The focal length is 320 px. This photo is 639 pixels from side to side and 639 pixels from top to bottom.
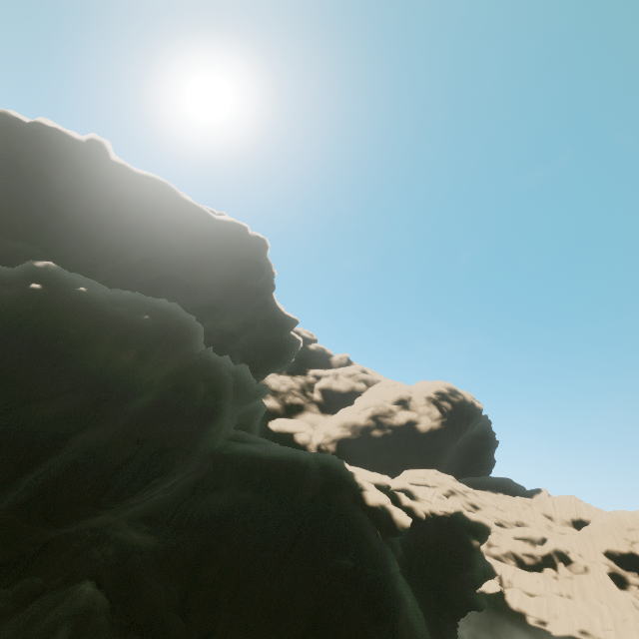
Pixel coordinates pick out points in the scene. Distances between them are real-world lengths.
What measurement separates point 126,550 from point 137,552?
0.51m

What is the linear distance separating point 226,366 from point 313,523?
10.7 m

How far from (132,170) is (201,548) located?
118ft

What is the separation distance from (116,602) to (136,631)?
142cm

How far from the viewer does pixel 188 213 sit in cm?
3628

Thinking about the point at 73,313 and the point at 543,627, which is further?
the point at 543,627

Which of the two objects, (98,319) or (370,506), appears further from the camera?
(370,506)

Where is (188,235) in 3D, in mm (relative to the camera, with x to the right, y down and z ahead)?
(-14447, -9283, 35156)

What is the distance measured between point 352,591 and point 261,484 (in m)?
7.79

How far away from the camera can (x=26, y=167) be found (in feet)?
99.1

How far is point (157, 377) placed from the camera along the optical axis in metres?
17.2

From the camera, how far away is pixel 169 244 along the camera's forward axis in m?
33.2

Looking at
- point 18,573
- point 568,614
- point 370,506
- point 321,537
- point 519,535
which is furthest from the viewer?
point 519,535

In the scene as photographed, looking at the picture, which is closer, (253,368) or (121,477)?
(121,477)

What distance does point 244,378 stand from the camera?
24.2 metres

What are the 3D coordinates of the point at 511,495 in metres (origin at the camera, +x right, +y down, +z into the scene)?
(38.58, 35.37, 64.12)

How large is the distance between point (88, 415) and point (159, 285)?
1790cm

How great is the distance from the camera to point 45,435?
13609mm

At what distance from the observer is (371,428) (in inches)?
2987

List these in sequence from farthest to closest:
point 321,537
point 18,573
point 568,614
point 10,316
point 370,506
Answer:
point 568,614, point 370,506, point 321,537, point 18,573, point 10,316

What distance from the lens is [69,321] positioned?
44.3 ft

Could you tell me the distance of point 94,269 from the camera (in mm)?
30297

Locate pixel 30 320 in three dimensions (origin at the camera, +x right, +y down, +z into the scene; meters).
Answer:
(-11.41, 0.06, 12.62)
